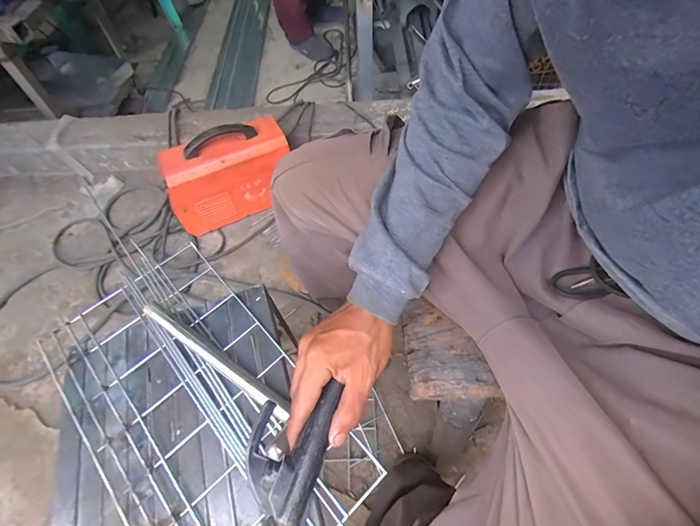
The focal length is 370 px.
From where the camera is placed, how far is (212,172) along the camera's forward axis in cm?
90.3

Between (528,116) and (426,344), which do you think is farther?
(426,344)

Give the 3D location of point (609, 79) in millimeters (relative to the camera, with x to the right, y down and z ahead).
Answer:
(155, -110, 221)

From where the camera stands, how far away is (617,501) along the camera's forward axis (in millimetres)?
245

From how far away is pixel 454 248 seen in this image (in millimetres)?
377

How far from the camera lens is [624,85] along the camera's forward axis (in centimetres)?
21.2

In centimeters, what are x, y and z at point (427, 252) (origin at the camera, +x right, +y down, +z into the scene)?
(7.6, -1.1, 35.8)

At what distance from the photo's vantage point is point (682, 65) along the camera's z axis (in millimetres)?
178

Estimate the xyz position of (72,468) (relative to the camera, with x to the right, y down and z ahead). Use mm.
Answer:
(-289, 213, 383)

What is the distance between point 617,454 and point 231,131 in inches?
36.73

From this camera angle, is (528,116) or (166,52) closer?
(528,116)

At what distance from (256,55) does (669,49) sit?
7.345 ft

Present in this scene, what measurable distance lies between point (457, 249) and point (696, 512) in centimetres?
24.8

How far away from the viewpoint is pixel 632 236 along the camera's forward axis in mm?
253

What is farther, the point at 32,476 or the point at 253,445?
the point at 32,476

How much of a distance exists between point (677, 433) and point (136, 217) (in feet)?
3.960

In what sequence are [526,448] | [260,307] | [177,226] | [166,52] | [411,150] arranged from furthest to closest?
1. [166,52]
2. [177,226]
3. [260,307]
4. [411,150]
5. [526,448]

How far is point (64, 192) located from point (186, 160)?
52.2cm

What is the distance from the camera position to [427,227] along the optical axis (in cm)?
34.9

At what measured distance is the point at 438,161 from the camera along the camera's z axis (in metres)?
0.338

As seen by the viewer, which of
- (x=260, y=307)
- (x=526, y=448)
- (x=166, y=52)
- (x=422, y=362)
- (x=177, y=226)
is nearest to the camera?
(x=526, y=448)

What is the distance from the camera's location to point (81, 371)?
17.20 inches

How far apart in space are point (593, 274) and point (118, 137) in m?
1.229
